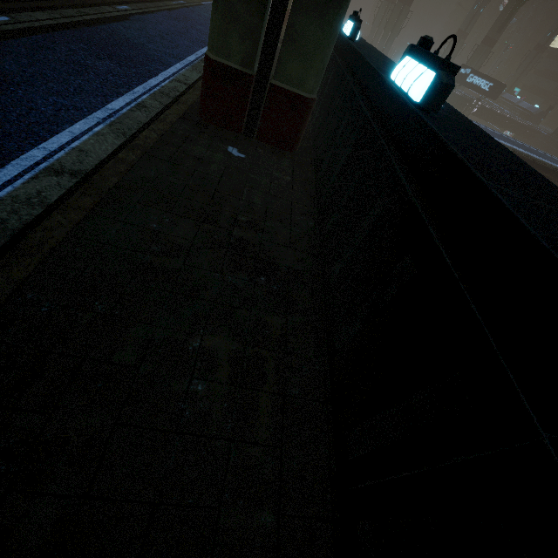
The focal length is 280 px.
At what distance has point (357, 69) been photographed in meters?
5.30

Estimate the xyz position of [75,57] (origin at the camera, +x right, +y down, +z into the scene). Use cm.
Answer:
(-432, -469, 593)

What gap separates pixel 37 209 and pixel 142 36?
8.80 meters

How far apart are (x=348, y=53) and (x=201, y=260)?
631cm

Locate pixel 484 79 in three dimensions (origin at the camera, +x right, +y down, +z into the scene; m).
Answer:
(28.77, -27.92, 39.09)

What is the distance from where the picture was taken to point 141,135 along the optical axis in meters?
4.65

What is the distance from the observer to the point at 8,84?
14.6ft

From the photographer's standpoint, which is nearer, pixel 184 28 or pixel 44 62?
pixel 44 62

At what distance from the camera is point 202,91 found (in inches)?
220

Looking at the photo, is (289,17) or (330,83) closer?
(289,17)

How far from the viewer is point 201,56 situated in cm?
920

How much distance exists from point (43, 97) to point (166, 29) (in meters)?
8.23

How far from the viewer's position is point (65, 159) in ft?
12.1

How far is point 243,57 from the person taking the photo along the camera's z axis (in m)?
5.06

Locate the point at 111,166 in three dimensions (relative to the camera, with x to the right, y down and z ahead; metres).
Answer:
(-2.32, -1.55, 3.85)

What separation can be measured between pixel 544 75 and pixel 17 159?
314 feet

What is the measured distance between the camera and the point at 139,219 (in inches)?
134

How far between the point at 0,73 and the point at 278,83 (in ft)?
15.2

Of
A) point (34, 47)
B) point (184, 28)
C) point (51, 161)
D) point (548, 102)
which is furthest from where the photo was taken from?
point (548, 102)

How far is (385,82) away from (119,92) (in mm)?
5004

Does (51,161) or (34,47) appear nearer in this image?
(51,161)

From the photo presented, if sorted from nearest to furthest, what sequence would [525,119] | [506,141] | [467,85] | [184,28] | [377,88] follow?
1. [377,88]
2. [184,28]
3. [506,141]
4. [467,85]
5. [525,119]

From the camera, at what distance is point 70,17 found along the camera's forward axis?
7.54m
